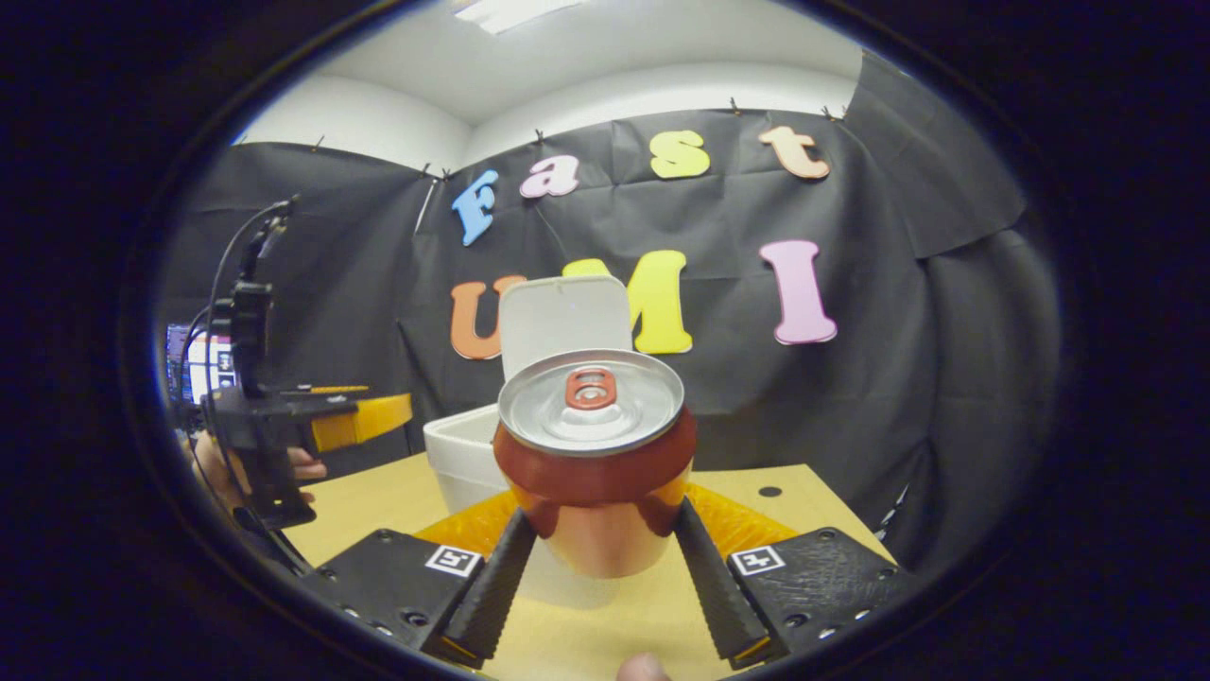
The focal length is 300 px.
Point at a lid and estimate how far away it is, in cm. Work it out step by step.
Position in the image: (590, 403)
Opposite edges: (498, 402), (682, 402)
Apparent size = 682 − 498 = 184 px
Physical size ≈ 5.7 cm
Depth = focal length × physical size / apparent size = 300 × 5.7 / 184 = 9.3 cm
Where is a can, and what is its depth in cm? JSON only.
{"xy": [594, 443], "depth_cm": 7.7}
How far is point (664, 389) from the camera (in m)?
0.095
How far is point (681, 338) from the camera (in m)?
0.739
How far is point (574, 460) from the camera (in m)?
0.076
